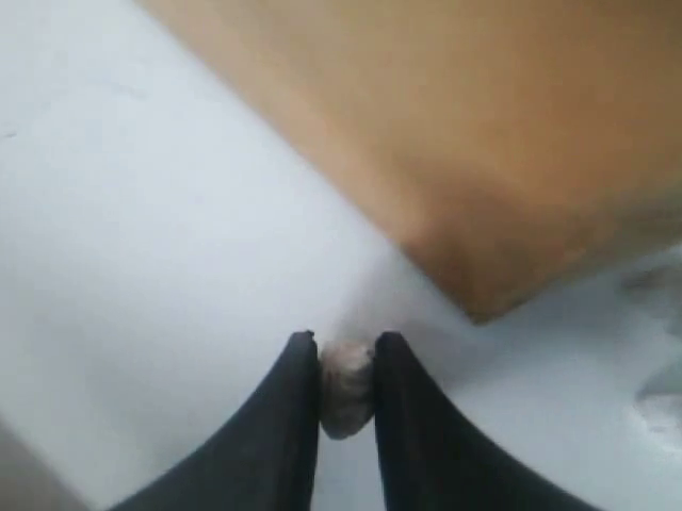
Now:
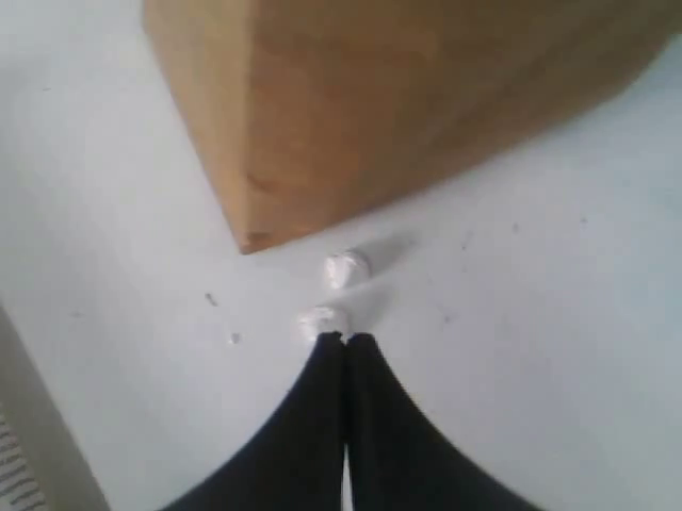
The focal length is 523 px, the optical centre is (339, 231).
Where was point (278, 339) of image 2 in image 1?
[587, 445]
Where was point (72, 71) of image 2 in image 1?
[63, 55]
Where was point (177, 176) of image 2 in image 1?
[293, 186]
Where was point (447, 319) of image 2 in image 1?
out of view
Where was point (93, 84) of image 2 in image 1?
[102, 67]
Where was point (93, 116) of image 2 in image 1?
[120, 122]
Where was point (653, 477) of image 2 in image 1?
out of view
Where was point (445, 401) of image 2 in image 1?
out of view
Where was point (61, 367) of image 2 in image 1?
out of view
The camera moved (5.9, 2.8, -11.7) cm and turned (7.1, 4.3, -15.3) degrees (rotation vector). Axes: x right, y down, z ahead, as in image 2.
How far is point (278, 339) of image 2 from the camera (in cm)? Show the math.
In image 1: (587, 445)
Lens distortion: small
Corrected for the turn = (587, 445) rotated by (-7.1, -4.3, 15.3) degrees = (480, 573)
Shift in y = 573 - 339 = 234 px
Pixels from centre = 573 - 231 = 342 px
Depth = (focal length * move down - pixels from centre * move ahead) / shift = (523 * 2.8 - 342 * (-11.7)) / 234 = (1464.4 - (-4001.4)) / 234 = 5465.8 / 234 = 23.4 cm
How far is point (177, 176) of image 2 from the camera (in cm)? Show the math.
In image 1: (293, 186)
Lens distortion: small
Corrected for the turn = (293, 186) rotated by (-7.1, -4.3, 15.3) degrees = (259, 234)
Shift in x = 259 - 177 = 82 px
Pixels from centre = 259 - 339 = -80 px
Depth = (focal length * move right - pixels from centre * move ahead) / shift = (523 * 5.9 - (-80) * (-11.7)) / 82 = (3085.7 - 936) / 82 = 2149.7 / 82 = 26.2 cm
